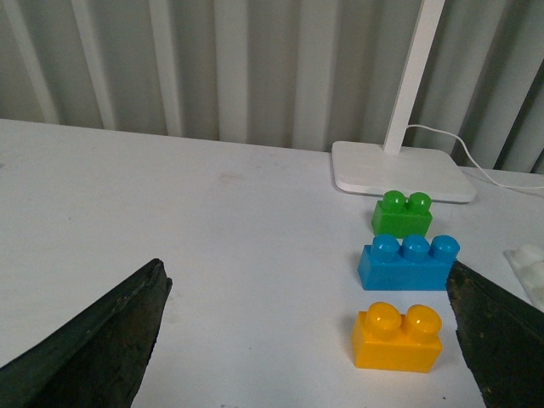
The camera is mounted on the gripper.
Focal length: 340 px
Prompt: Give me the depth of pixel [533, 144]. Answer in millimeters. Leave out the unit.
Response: 610

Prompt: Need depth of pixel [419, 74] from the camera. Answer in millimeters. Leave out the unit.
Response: 523

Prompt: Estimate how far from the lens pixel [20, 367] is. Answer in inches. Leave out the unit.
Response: 2.4

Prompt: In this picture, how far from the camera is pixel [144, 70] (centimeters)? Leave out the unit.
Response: 65.4

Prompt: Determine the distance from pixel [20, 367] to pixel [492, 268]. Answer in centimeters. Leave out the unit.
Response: 46.4

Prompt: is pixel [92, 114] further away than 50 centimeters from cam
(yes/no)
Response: yes

